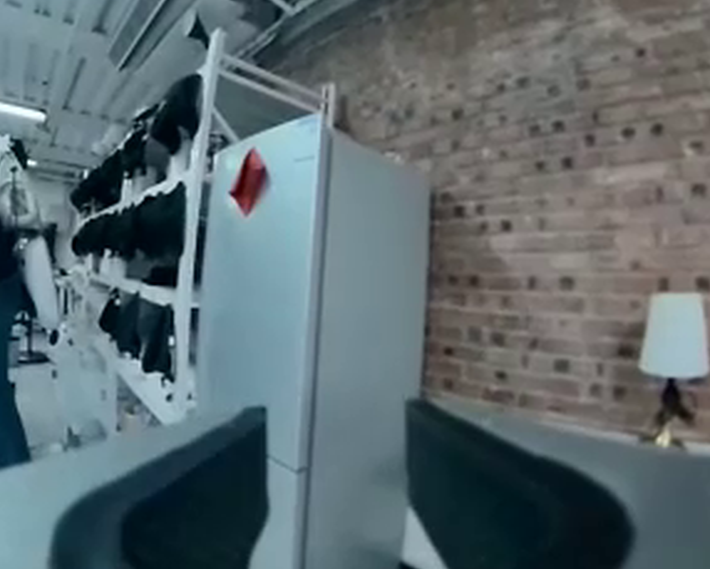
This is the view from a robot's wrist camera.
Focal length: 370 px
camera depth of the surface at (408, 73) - 1.34 m
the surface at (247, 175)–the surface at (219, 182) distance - 0.18 m
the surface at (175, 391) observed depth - 1.11 m
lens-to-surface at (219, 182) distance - 1.07 m
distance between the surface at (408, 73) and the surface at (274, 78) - 0.54 m
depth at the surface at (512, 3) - 1.04 m
